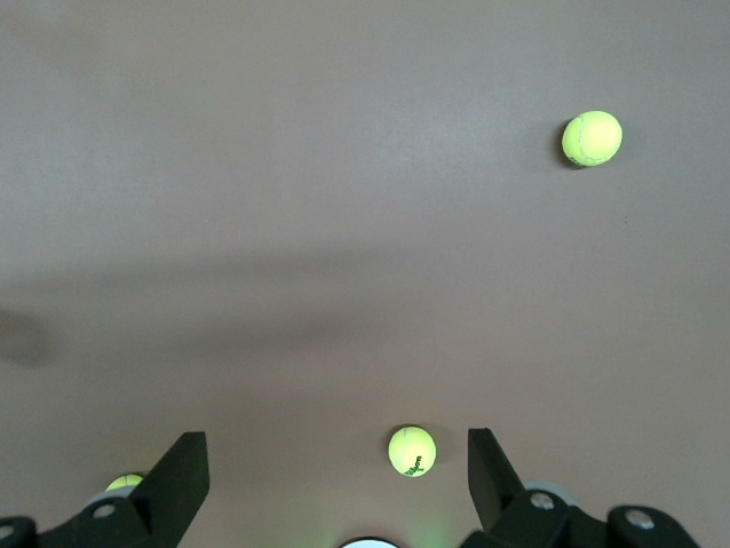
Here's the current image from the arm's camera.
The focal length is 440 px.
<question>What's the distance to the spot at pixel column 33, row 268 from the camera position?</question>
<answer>25.3 inches</answer>
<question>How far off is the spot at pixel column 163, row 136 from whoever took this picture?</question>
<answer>23.6 inches</answer>
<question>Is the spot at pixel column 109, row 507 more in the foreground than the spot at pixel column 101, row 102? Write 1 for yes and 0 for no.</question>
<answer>1</answer>
